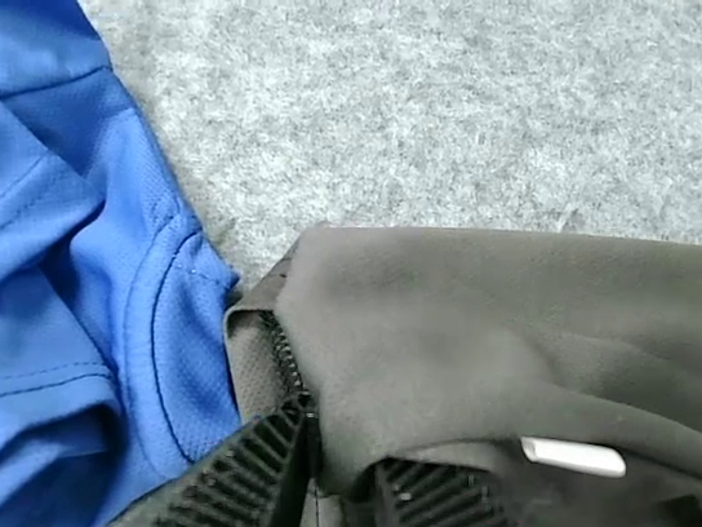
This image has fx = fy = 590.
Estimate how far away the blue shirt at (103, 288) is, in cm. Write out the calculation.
Physical size ≈ 13.6 cm
Edges: (103, 45), (103, 523)
Size in the image = 523 - 45 = 478 px
Depth = focal length · physical size / size in the image = 590 · 13.6 / 478 = 16.8 cm
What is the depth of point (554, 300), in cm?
13.7
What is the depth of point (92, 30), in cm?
17.4
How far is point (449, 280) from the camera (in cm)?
13.6
